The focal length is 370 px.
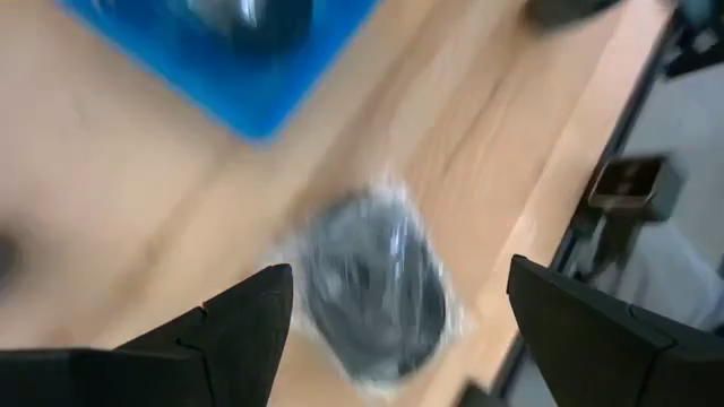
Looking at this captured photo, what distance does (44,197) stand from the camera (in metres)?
0.166

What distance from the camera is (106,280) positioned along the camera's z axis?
17.4 cm

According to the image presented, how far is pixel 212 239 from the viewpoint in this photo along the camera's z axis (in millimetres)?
191

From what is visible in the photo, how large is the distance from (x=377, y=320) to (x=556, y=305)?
143mm

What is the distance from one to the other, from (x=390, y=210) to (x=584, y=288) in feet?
0.489

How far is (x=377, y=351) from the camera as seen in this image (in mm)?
214

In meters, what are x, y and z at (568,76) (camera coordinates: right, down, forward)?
(0.162, -0.105, 0.290)

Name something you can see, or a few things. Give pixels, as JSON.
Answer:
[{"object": "dark grey mesh puff", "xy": [373, 286]}]

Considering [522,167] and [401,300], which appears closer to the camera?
[401,300]

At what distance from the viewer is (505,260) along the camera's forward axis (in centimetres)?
26.0

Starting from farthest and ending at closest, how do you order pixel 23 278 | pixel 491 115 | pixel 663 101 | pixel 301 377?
pixel 663 101 > pixel 491 115 > pixel 301 377 > pixel 23 278

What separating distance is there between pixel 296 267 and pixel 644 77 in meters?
0.345

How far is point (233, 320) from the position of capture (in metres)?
0.070

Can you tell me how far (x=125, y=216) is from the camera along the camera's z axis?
17.7 cm

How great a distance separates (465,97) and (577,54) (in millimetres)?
121

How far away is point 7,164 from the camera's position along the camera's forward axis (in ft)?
0.530

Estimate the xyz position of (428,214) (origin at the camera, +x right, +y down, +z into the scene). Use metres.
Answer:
(0.041, 0.005, 0.239)

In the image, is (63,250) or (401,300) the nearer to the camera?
(63,250)
